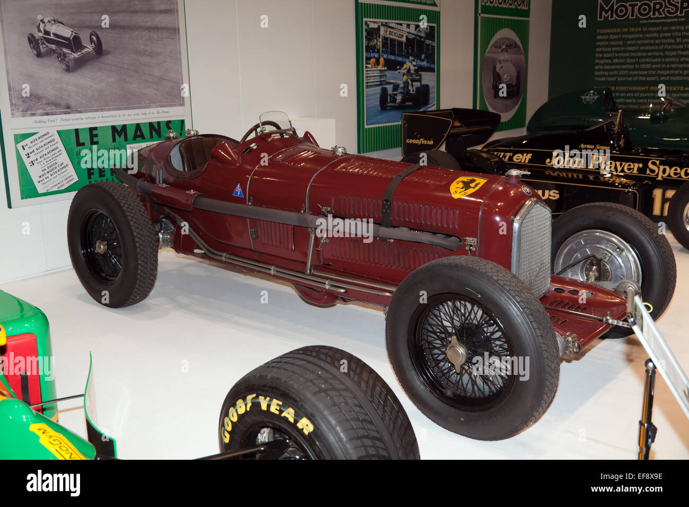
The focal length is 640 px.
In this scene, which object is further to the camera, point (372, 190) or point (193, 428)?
point (372, 190)

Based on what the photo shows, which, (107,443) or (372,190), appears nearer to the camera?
(107,443)

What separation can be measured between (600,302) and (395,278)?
3.97ft

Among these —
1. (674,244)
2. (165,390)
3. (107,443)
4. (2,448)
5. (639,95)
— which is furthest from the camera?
(639,95)

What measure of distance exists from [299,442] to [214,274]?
4217 millimetres

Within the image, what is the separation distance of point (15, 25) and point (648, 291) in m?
5.54

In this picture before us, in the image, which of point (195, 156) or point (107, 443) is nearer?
point (107, 443)

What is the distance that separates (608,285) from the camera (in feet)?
12.5

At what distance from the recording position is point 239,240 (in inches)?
185

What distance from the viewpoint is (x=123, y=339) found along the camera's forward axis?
14.3 ft

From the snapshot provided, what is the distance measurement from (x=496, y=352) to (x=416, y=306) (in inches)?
17.2

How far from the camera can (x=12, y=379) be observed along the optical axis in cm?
212

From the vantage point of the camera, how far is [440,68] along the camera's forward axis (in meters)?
11.1

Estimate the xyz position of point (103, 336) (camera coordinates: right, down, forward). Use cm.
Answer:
(-167, 57, 441)

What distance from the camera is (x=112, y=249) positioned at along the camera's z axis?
198 inches

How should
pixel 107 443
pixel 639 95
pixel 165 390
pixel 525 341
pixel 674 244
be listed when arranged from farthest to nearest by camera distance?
pixel 639 95, pixel 674 244, pixel 165 390, pixel 525 341, pixel 107 443

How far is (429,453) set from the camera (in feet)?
9.75

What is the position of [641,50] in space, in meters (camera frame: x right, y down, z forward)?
(5.83, -3.98, 12.49)

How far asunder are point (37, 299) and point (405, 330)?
3492 mm

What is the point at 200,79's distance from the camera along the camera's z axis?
7.24 meters

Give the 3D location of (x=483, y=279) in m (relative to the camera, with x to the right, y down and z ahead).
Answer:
(0.63, 0.12, 2.90)

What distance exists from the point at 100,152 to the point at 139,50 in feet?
3.68

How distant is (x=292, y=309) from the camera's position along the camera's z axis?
4.93 meters
